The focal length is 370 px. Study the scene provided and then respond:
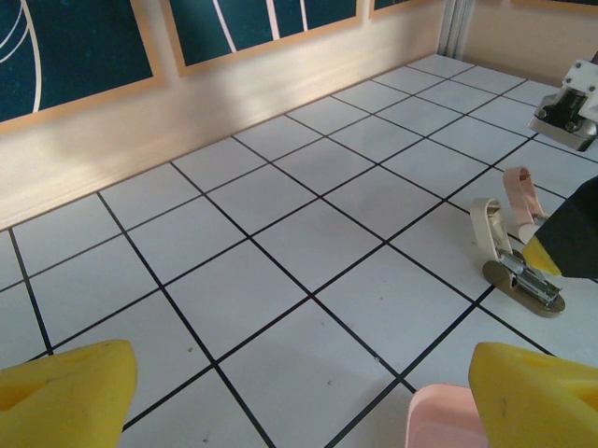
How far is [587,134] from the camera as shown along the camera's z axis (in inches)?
9.14

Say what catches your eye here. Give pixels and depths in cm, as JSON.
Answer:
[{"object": "wood wall", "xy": [234, 103], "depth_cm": 53.4}]

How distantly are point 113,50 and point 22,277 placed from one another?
10.15 inches

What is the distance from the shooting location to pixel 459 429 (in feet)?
0.791

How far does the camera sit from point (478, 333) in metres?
0.294

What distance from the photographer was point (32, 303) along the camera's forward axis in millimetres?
340

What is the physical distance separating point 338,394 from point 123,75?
406mm

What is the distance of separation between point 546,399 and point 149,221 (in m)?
0.412

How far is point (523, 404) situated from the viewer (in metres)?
0.073

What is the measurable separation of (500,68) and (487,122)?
0.281 meters

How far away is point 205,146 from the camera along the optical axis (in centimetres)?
53.7

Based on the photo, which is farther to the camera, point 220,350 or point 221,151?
point 221,151

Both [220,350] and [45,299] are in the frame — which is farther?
[45,299]

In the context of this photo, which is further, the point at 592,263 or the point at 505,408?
the point at 592,263

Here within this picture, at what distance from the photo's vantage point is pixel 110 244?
1.290 ft

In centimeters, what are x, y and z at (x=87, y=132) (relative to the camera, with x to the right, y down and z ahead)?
(-24.4, -11.0, 42.7)

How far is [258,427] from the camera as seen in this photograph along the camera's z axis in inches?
9.91

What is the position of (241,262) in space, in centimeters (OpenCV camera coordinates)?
(-5.5, 3.6, 36.5)
